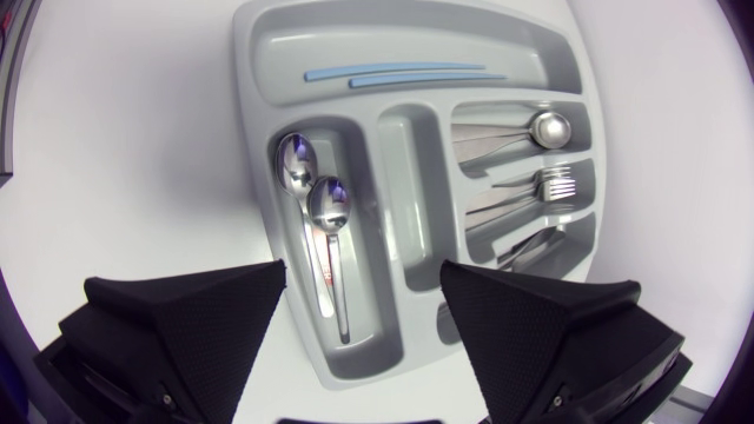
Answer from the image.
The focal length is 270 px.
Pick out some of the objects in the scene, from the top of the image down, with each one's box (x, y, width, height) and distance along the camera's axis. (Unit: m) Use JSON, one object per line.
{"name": "gray cutlery tray", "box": [234, 0, 370, 390], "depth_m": 0.189}
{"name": "blue chopstick", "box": [304, 61, 181, 20], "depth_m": 0.183}
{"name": "blue chopstick", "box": [349, 73, 158, 15], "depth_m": 0.196}
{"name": "silver metal spoon", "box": [451, 112, 120, 51], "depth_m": 0.247}
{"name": "silver metal spoon", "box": [275, 133, 60, 185], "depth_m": 0.162}
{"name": "silver metal fork", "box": [467, 166, 104, 47], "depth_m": 0.239}
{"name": "silver metal spoon", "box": [309, 177, 42, 167], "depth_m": 0.168}
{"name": "silver metal fork", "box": [465, 179, 111, 52], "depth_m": 0.263}

